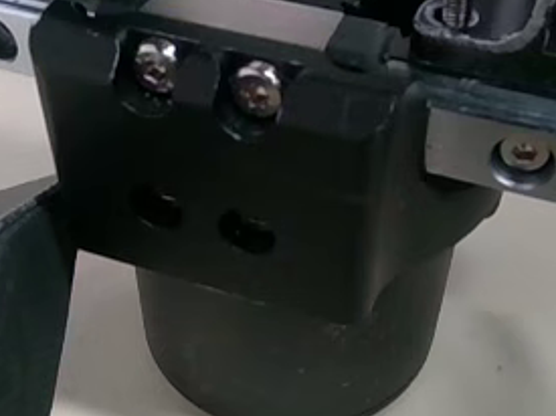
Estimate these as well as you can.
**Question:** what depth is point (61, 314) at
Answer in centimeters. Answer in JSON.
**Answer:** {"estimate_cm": 9.1}

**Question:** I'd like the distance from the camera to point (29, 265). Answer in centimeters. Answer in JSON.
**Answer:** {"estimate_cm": 8.1}

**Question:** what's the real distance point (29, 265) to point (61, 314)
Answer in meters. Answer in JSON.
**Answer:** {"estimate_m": 0.012}

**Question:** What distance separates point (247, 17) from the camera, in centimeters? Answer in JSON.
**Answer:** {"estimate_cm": 7.6}

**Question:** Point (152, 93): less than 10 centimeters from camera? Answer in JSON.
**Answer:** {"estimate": true}

